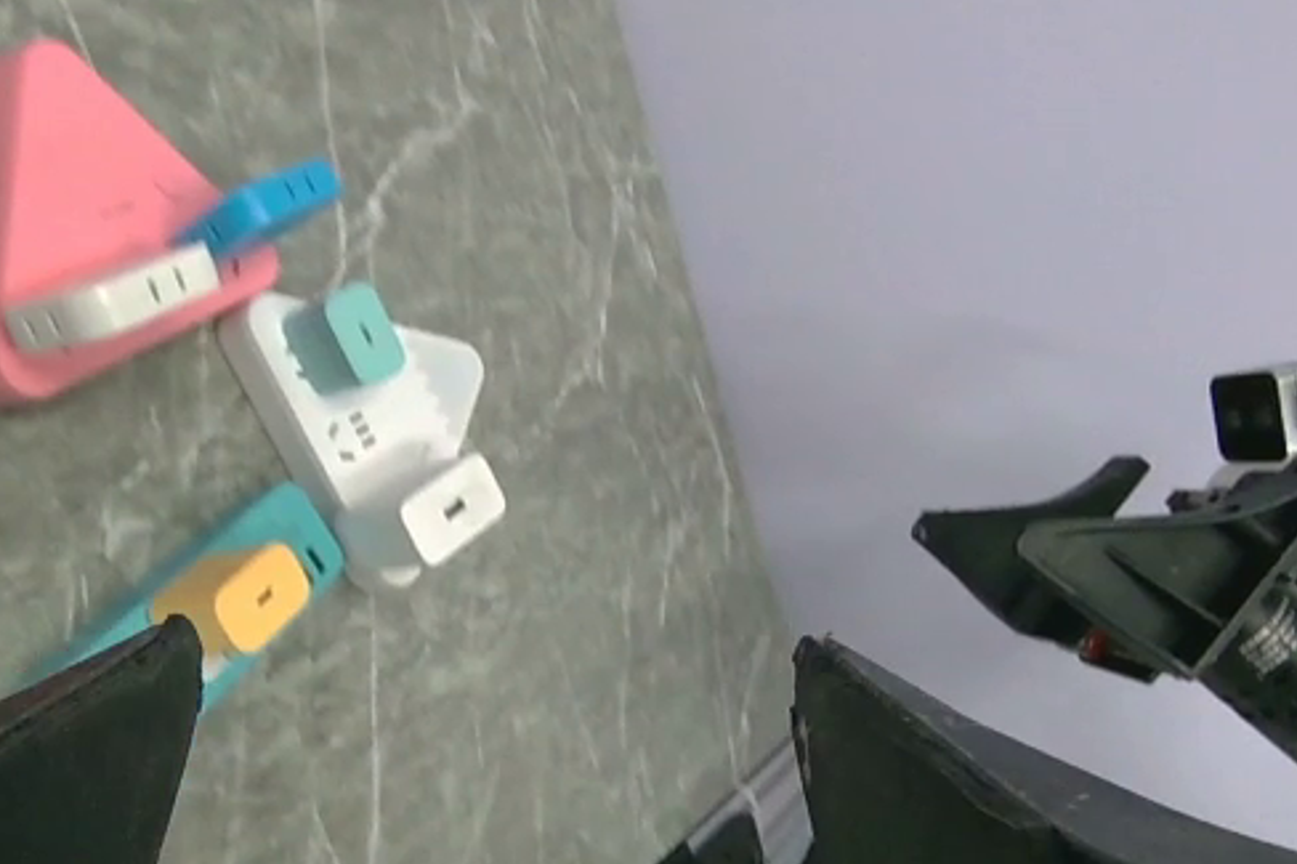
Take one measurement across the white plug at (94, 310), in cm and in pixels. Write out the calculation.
Actual size ≈ 7.1 cm
Opposite edges: (15, 339), (215, 268)
Apparent size = √((215 − 15)² + (339 − 268)²) = 212 px
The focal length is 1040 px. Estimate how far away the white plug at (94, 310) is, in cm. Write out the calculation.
Depth = focal length × actual size / apparent size = 1040 × 7.1 / 212 = 34.8 cm
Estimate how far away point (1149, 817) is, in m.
0.084
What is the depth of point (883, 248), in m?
0.812
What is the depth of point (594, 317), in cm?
74.3
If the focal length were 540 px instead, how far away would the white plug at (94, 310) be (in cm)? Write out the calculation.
Depth = focal length × actual size / apparent size = 540 × 7.1 / 212 = 18.1 cm
